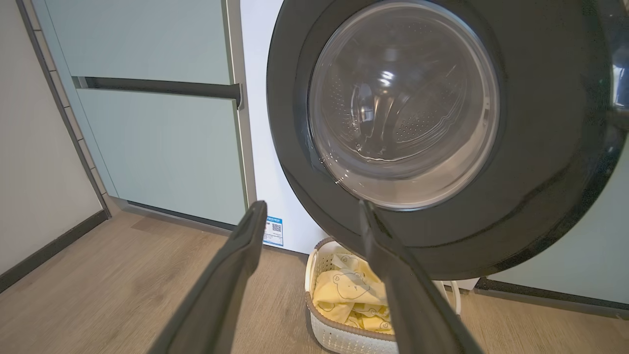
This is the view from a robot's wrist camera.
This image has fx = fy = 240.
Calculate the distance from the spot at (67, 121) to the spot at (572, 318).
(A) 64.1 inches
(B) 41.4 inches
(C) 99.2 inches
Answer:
A
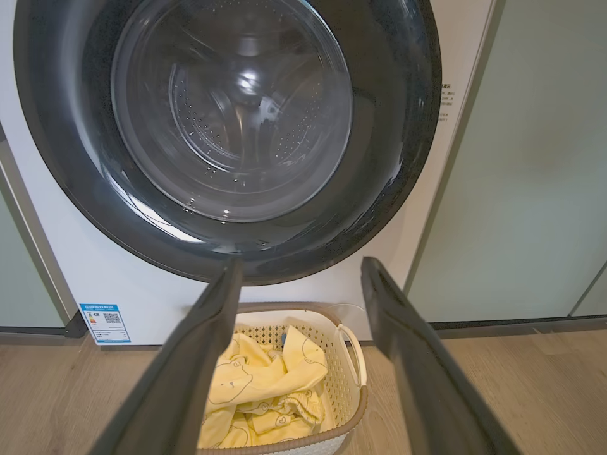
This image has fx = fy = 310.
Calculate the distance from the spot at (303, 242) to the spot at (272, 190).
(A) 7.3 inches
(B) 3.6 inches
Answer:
B
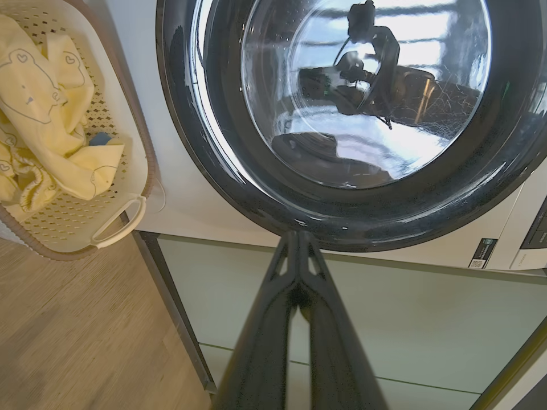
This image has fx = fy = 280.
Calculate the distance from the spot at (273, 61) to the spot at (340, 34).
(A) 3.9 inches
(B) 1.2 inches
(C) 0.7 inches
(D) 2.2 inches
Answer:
A
